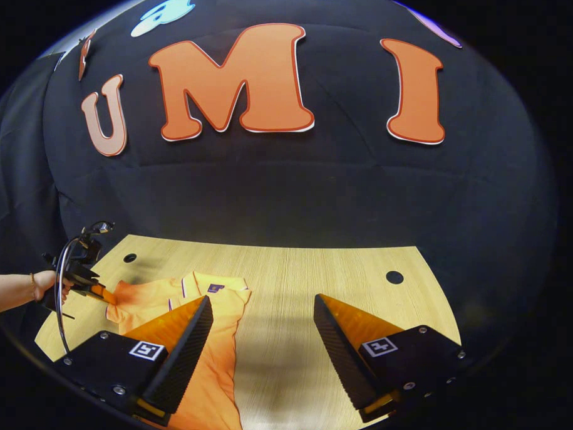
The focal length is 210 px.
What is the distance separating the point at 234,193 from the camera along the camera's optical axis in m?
0.490

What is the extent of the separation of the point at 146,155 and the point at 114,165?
0.504 ft

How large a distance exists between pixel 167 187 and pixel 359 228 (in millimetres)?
557

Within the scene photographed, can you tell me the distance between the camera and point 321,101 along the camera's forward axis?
33.0 cm

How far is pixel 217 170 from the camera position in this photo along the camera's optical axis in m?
0.447

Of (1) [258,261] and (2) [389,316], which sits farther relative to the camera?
(1) [258,261]

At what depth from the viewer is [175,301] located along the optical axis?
0.378 m

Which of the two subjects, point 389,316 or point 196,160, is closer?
point 389,316

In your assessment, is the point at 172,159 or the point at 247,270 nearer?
the point at 172,159

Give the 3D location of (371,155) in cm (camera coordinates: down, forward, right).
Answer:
(-14.6, 39.5, 19.0)

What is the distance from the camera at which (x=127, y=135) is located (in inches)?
14.75

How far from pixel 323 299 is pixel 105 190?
0.748m

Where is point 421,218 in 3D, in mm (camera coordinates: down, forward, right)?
(10, 490, 397)

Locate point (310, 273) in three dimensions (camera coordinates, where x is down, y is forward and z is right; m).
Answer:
(0.171, 0.498, 0.067)

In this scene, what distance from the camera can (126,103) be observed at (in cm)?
31.3

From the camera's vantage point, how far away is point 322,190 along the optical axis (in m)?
0.466

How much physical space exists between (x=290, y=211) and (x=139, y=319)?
49.0 cm

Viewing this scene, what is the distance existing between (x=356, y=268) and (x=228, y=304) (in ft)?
1.122

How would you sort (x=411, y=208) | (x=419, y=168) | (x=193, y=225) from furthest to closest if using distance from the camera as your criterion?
(x=193, y=225), (x=411, y=208), (x=419, y=168)

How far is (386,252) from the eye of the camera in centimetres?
55.6

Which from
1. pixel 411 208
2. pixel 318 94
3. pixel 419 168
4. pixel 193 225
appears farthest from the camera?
pixel 193 225

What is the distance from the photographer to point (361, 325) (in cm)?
9.6

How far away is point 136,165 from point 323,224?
56.5 cm
